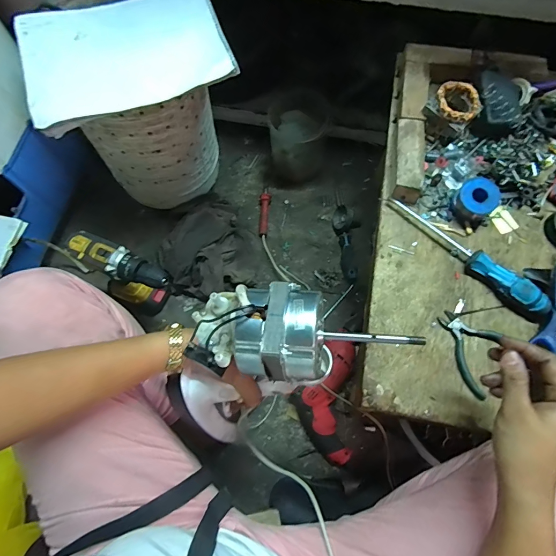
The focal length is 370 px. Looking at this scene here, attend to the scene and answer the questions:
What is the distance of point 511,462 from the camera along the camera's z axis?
0.297m

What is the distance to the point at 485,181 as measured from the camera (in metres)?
0.511

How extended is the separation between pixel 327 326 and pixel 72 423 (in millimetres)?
529

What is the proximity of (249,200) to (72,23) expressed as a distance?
47.9 centimetres

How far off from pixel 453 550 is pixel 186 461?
1.018ft

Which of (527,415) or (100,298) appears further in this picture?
(100,298)

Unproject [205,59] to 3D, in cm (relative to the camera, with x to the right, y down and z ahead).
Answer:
(-11.4, -34.4, 57.6)

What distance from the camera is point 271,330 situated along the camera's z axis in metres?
0.298

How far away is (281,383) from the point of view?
414mm

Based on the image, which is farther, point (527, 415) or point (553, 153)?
point (553, 153)

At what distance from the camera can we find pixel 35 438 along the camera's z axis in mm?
379

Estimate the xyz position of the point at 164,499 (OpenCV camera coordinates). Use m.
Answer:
(-0.129, 0.253, 0.420)

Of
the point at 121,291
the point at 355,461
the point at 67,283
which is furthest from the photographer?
the point at 121,291

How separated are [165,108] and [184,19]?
0.476ft

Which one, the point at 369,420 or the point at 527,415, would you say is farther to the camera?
the point at 369,420

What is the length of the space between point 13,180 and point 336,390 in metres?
0.758

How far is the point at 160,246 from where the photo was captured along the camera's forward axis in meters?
0.855

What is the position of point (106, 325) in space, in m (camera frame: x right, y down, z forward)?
(-0.197, 0.055, 0.425)

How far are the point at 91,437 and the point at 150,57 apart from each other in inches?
22.27

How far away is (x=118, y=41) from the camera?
0.597m

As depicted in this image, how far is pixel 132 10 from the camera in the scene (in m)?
0.610

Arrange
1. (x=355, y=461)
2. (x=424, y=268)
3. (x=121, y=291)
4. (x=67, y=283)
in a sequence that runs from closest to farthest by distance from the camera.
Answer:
1. (x=67, y=283)
2. (x=424, y=268)
3. (x=355, y=461)
4. (x=121, y=291)

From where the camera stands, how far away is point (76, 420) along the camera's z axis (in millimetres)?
394
